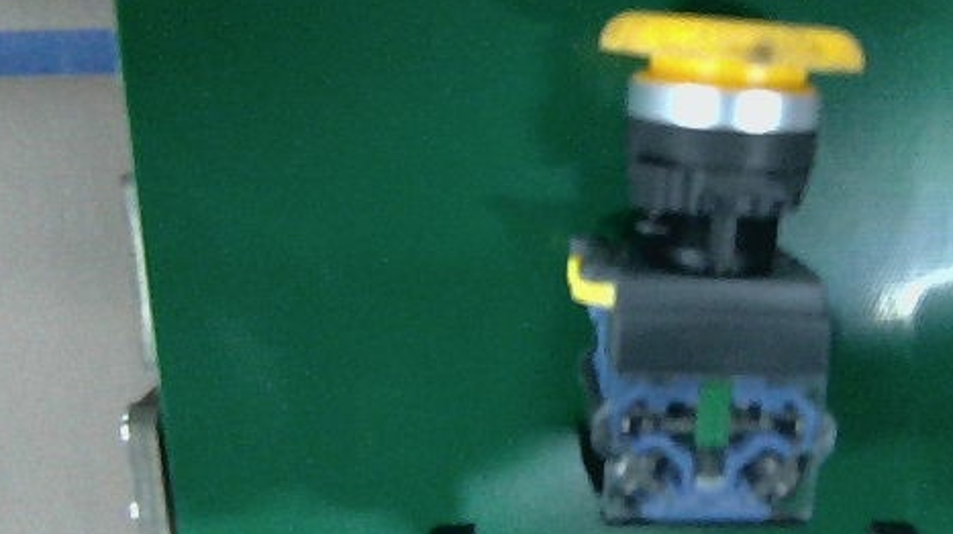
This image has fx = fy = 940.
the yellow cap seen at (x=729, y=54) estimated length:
0.04 meters
